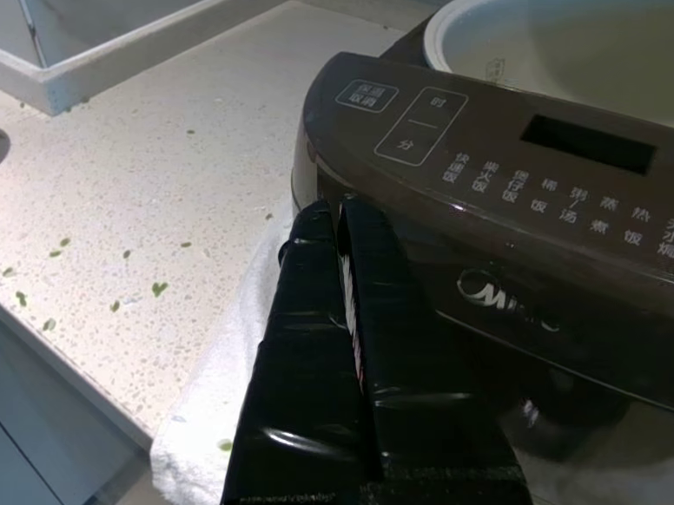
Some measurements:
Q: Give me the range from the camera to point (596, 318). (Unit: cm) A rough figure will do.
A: Roughly 17 centimeters
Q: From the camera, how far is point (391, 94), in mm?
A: Roughly 234 millimeters
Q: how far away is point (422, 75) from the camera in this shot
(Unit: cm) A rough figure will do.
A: Roughly 24 centimeters
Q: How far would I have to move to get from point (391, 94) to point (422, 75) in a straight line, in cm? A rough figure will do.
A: Roughly 2 centimeters
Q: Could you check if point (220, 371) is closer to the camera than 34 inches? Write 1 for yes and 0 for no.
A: 1
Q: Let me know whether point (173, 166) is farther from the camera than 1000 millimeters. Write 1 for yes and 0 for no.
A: 0
